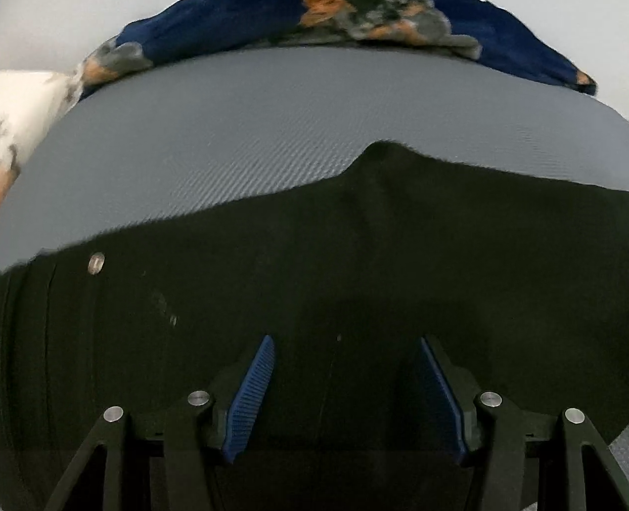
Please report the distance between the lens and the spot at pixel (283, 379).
11.9 centimetres
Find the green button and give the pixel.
Green button not visible
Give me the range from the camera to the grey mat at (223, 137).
23.7 centimetres
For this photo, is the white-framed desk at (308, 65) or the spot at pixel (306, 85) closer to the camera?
No white-framed desk in view
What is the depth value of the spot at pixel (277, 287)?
14.1 centimetres
